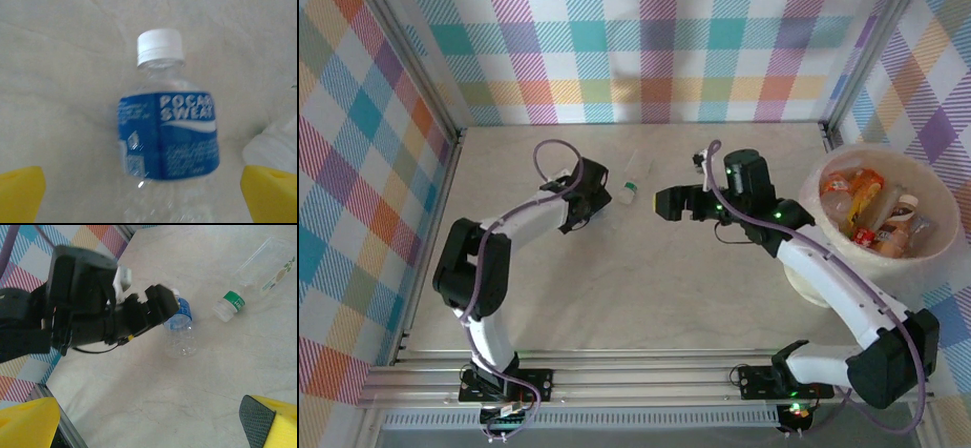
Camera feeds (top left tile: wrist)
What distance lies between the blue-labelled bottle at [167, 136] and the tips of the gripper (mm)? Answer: 23 millimeters
